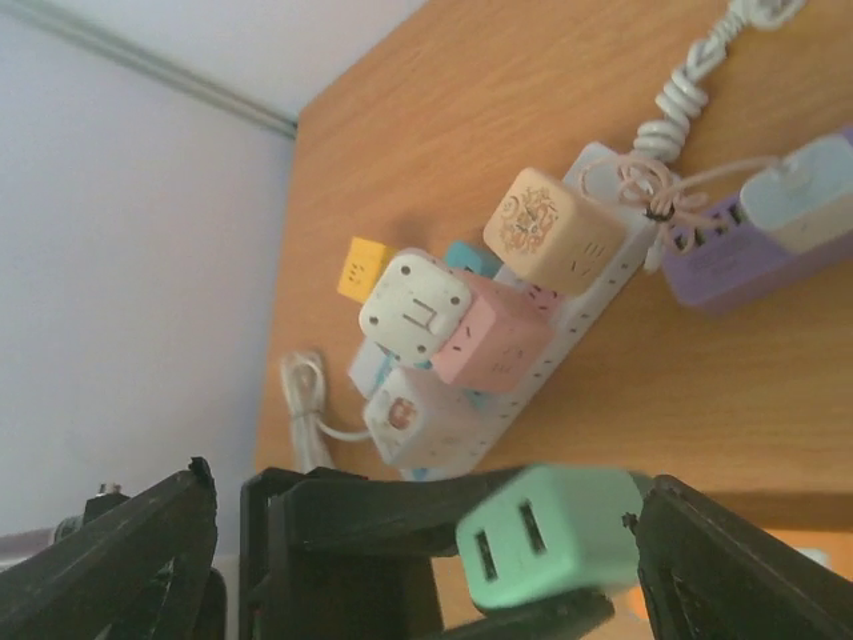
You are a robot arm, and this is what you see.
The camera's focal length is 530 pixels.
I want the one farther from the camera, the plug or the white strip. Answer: white strip
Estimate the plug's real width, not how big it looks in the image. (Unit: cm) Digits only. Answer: 2.9
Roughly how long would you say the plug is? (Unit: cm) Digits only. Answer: 4.3
